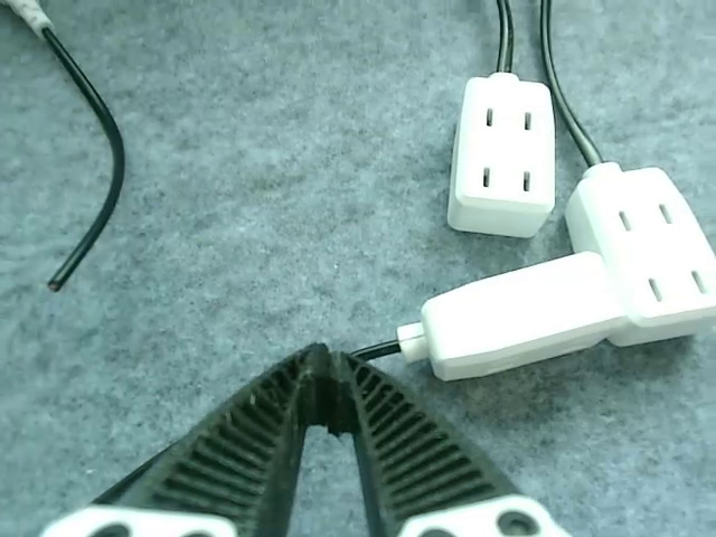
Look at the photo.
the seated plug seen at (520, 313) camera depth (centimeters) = 12.9
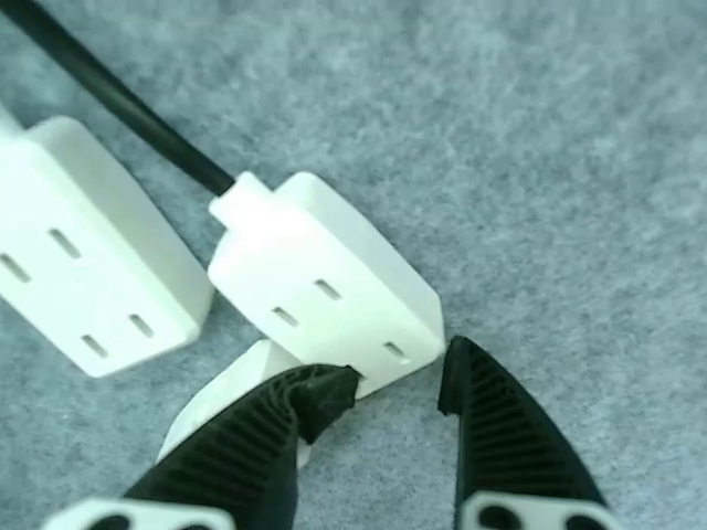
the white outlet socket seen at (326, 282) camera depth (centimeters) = 13.4
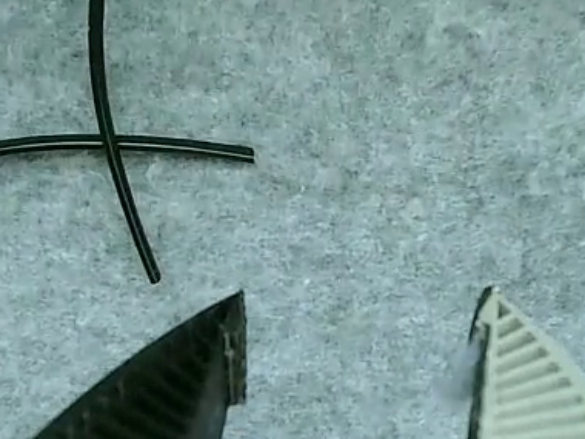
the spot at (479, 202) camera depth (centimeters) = 20.2
